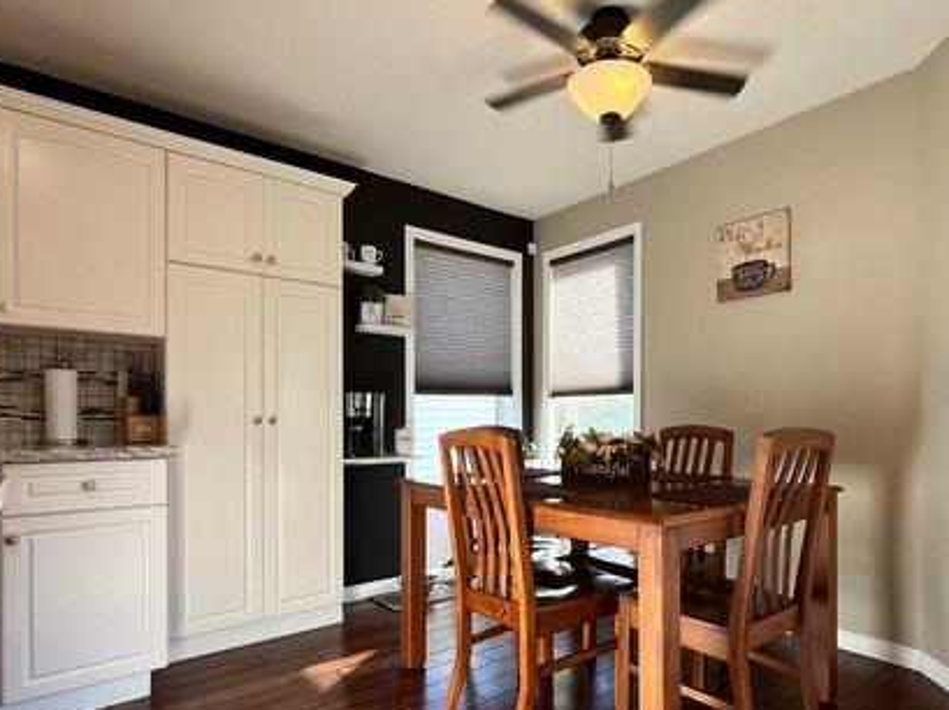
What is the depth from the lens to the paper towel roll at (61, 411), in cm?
254.3
